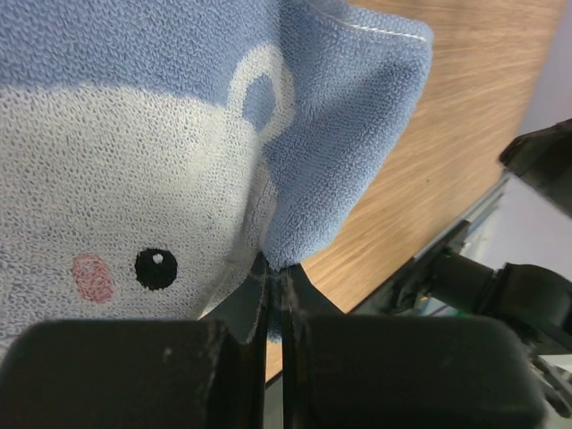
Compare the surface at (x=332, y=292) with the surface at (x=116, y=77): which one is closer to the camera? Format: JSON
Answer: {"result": "surface at (x=116, y=77)"}
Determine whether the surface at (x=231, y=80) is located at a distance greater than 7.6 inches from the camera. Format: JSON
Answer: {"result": false}
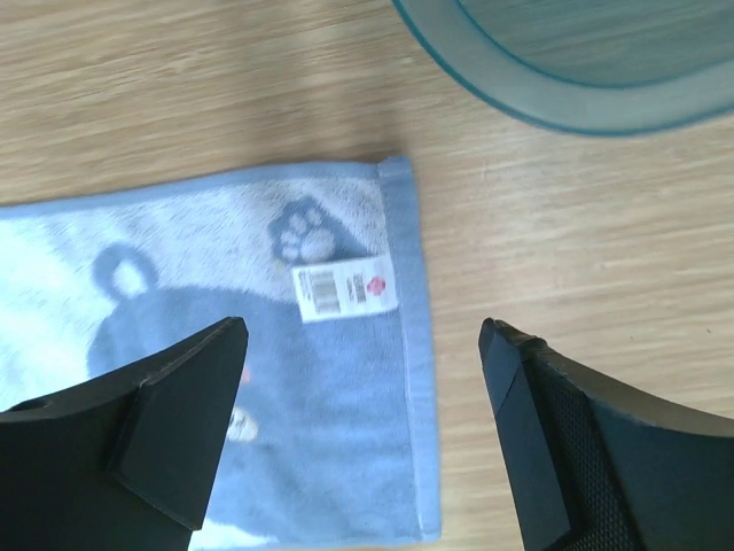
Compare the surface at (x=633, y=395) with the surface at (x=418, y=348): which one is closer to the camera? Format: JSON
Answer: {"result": "surface at (x=633, y=395)"}
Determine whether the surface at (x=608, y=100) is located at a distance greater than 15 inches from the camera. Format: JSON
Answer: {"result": false}
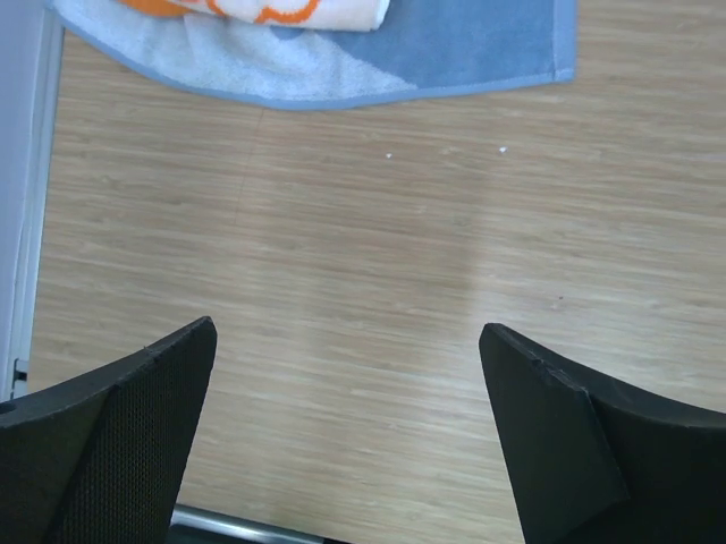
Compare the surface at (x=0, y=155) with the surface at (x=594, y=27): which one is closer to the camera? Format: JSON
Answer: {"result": "surface at (x=594, y=27)"}
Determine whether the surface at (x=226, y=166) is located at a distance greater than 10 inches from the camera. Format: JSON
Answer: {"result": true}
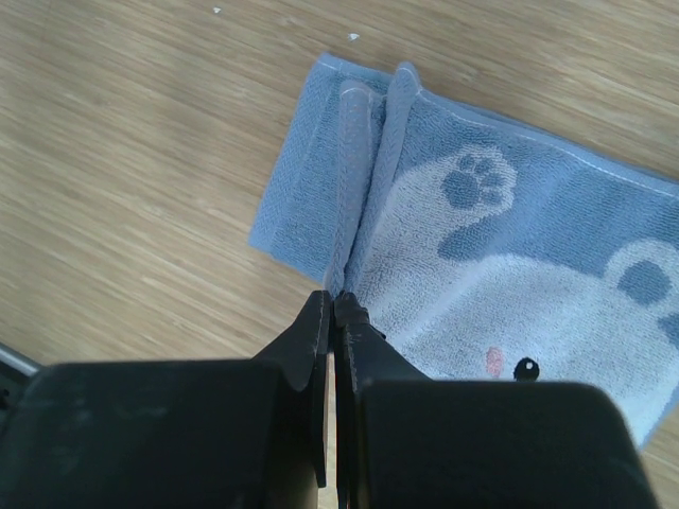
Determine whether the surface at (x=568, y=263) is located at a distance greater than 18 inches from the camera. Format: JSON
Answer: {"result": false}
